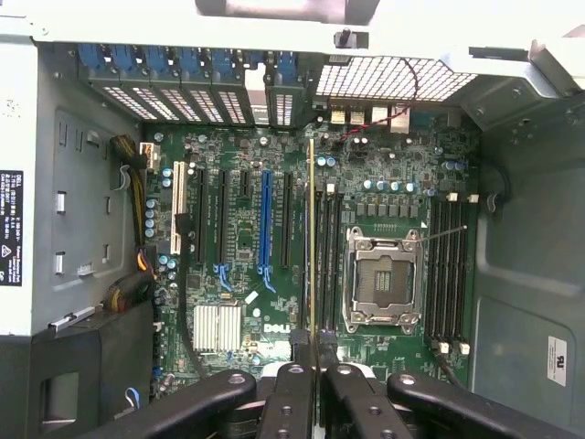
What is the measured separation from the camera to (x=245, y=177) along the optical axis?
340 mm

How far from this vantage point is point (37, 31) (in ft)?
0.634

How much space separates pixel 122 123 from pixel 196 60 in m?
0.117

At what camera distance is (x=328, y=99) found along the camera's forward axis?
31.6cm

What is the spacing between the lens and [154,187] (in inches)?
13.64

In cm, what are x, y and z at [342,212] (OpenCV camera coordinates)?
(4.9, -1.1, 35.1)

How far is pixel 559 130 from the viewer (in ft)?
0.831

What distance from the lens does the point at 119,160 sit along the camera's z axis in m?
0.305

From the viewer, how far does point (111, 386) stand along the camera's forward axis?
24.6 centimetres

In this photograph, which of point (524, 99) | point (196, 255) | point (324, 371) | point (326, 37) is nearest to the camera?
point (324, 371)

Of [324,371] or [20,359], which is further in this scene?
[20,359]

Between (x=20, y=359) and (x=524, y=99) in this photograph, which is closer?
(x=20, y=359)

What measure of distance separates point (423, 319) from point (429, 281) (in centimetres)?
3.9

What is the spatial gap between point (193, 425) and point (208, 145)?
0.297m

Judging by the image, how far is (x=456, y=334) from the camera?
352mm

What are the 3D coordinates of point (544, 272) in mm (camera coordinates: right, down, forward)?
(191, 36, 269)

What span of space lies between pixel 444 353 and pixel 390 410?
0.306 m

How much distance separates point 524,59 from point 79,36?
0.259 meters

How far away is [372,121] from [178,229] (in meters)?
0.200

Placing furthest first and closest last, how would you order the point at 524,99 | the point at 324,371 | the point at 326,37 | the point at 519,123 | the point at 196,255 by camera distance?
the point at 196,255 > the point at 519,123 > the point at 524,99 > the point at 326,37 > the point at 324,371

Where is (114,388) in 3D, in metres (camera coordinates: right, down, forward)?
(-0.125, 0.116, 0.252)

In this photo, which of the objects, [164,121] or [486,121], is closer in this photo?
[486,121]

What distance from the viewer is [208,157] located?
1.142 feet
